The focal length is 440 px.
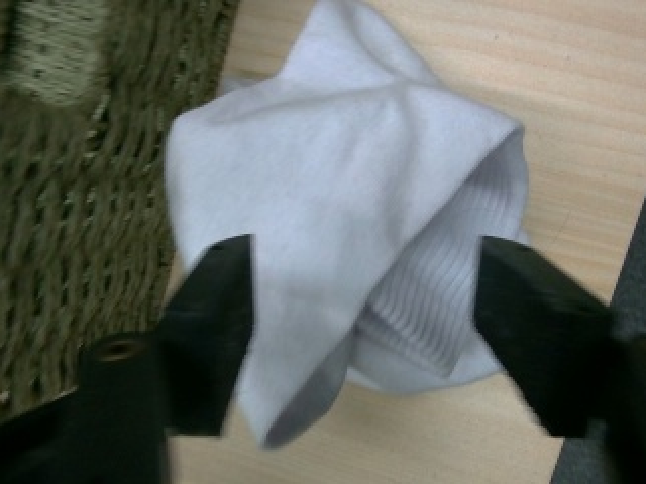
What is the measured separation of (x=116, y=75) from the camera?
0.418 ft

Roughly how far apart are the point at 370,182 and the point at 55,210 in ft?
0.285

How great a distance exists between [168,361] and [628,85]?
0.600ft

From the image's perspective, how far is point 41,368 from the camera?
0.131 m

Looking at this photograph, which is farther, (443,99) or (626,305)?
(626,305)

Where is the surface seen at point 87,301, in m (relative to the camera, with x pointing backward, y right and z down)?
(-0.143, -0.076, 0.019)

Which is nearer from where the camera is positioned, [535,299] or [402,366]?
[535,299]

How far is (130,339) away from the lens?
69 millimetres

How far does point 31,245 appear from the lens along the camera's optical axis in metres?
0.114

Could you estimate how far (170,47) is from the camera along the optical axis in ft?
0.480

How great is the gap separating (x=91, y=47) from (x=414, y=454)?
0.186 meters

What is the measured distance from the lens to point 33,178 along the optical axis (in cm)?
10.9

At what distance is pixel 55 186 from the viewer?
0.117 metres

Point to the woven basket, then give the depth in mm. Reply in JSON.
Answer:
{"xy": [25, 170], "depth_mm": 106}

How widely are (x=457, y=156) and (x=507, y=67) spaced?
0.211 feet

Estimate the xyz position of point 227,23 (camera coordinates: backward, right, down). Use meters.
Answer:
(-0.175, -0.038, -0.088)

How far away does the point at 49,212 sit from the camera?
0.384ft

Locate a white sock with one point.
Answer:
[346, 192]

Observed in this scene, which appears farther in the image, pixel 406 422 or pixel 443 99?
pixel 406 422
